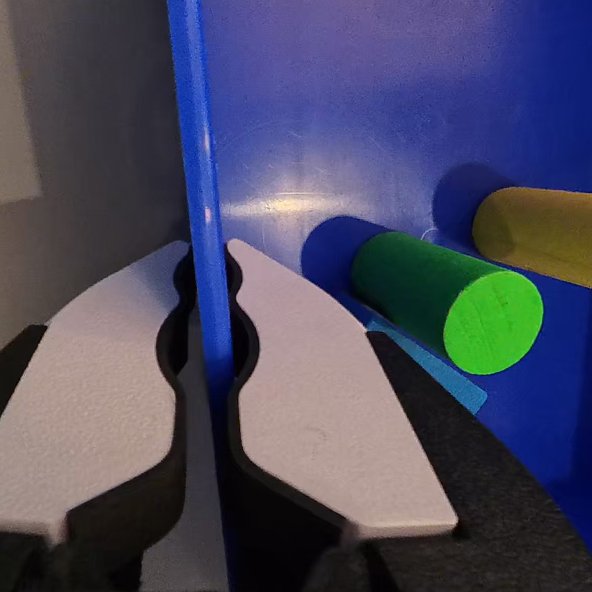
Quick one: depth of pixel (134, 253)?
Approx. 17.6 centimetres.

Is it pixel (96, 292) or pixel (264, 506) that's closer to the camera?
Pixel (264, 506).

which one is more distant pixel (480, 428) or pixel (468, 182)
Pixel (468, 182).

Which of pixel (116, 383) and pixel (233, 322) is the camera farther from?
Pixel (233, 322).

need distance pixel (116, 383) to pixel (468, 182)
Approx. 16.8 centimetres.

